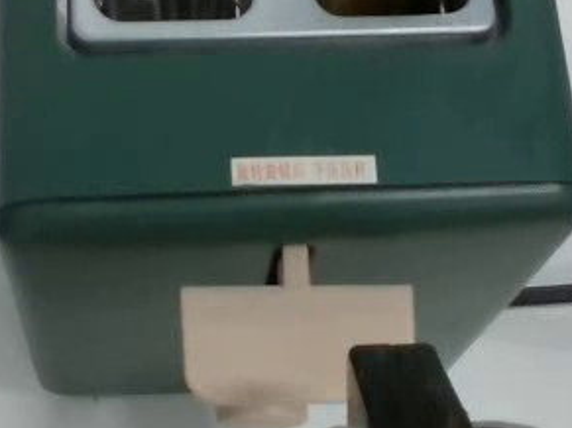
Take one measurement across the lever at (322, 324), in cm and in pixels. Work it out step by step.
True span ≈ 5.0 cm
Edges: (180, 336), (414, 317)
Apparent span = √((414 - 180)² + (336 - 317)²) = 235 px
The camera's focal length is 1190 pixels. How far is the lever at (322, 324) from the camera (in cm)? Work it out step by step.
Distance = focal length × true span / apparent span = 1190 × 5.0 / 235 = 25.3 cm
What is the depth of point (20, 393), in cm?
38.7
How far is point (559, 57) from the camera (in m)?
0.258
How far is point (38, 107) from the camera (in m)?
0.246
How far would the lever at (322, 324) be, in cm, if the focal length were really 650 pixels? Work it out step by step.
Distance = focal length × true span / apparent span = 650 × 5.0 / 235 = 13.8 cm
